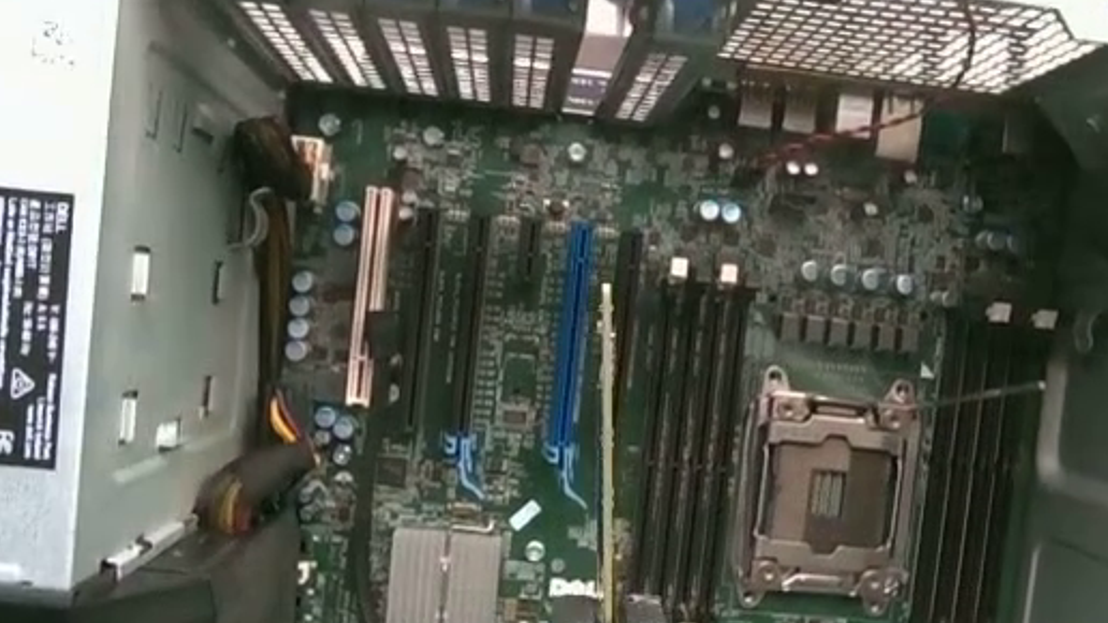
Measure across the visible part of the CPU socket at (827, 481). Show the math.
True size ≈ 8.2 cm
Opposite edges: (818, 591), (834, 400)
Apparent size = √((834 − 818)² + (591 − 400)²) = 192 px
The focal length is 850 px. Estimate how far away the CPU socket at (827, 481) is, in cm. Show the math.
Depth = focal length × true size ÷ apparent size = 850 × 8.2 ÷ 192 = 36.3 cm
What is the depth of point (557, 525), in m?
0.357
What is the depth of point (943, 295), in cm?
36.0
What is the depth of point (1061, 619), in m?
0.345
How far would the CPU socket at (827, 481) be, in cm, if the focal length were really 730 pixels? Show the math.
Depth = focal length × true size ÷ apparent size = 730 × 8.2 ÷ 192 = 31.2 cm
